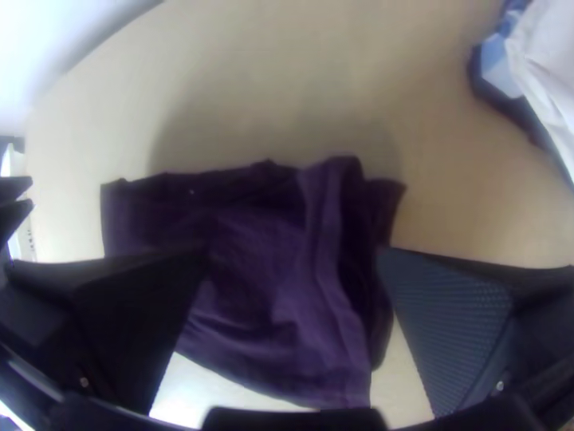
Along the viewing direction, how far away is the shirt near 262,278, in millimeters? 206 mm
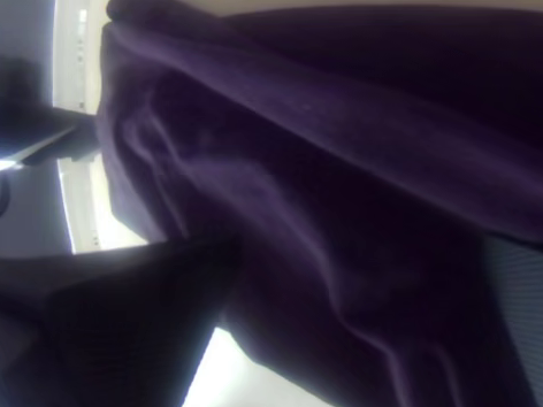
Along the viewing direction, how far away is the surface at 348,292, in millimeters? 120 mm
